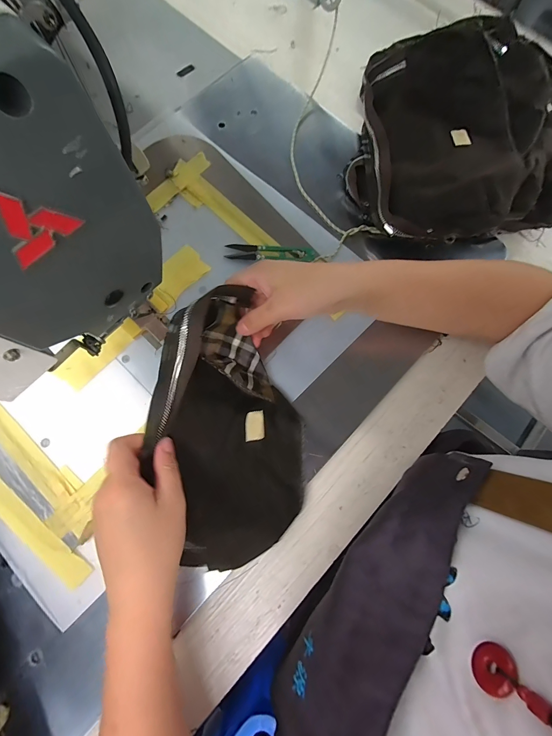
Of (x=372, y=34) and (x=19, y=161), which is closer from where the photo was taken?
(x=19, y=161)

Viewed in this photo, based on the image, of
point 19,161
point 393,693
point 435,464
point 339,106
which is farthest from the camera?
point 339,106

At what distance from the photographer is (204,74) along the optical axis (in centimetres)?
44.3

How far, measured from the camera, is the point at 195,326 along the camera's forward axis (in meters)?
0.272

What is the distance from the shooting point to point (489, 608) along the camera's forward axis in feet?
0.640

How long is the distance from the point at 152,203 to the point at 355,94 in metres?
0.336

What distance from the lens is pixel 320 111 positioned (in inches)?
16.68

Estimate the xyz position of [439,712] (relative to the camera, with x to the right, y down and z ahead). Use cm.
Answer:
(9.4, 19.8, 18.0)

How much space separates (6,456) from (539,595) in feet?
1.483

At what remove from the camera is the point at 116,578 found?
0.225 m

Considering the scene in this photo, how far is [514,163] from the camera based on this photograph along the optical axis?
339mm

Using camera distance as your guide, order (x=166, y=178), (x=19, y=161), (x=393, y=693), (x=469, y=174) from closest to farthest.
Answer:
(x=19, y=161)
(x=393, y=693)
(x=469, y=174)
(x=166, y=178)

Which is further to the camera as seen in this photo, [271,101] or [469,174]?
[271,101]

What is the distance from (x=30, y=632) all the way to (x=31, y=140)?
0.398 metres

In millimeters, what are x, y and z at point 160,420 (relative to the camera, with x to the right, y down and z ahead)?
(-103, 47, 277)

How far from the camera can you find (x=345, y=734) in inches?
7.42

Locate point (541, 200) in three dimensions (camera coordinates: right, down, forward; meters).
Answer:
(0.326, -0.205, 0.383)

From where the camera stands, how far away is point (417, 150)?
37.4cm

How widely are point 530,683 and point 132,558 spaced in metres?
0.245

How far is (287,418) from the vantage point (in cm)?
33.1

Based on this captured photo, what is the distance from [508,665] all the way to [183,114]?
0.618 m

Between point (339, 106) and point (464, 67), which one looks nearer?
point (464, 67)

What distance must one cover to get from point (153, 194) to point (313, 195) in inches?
7.96
